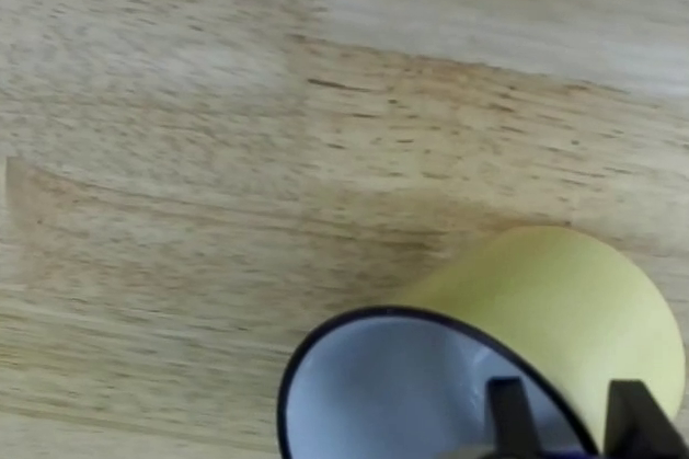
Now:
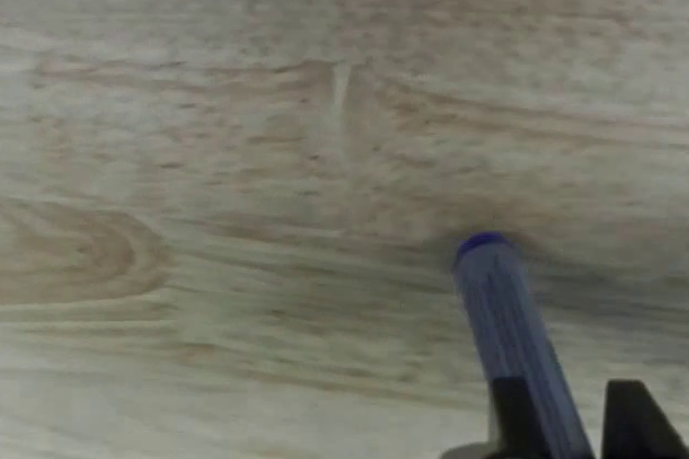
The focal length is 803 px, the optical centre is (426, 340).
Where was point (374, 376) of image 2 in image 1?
[73, 405]
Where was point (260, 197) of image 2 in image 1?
out of view
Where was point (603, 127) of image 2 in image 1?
[214, 211]
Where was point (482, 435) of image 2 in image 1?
[173, 456]
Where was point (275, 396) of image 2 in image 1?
out of view
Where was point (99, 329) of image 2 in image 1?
out of view
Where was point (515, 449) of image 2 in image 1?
on the gripper
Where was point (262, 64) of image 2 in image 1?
out of view
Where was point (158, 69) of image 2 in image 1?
out of view
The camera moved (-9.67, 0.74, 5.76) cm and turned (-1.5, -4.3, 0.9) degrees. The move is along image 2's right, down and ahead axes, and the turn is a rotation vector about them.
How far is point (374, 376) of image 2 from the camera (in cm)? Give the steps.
Same point in image 1: (73, 405)
Lens distortion: small
Without the rotation = (73, 405) rotated by (1.5, 4.3, -0.9) degrees = (144, 387)
Disparity in x = 144 - 374 = -230 px
Pixels from centre = 144 - 426 = -282 px
Depth = (focal length * move right - pixels from centre * move ahead) / disparity = (803 * (-9.67) - (-282) * 5.76) / (-230) = (-7765.01 - (-1624.32)) / (-230) = -6140.69 / (-230) = 26.7 cm
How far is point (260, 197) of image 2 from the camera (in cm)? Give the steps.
Same point in image 1: out of view, so can't triangulate
Estimated depth: about 23.4 cm
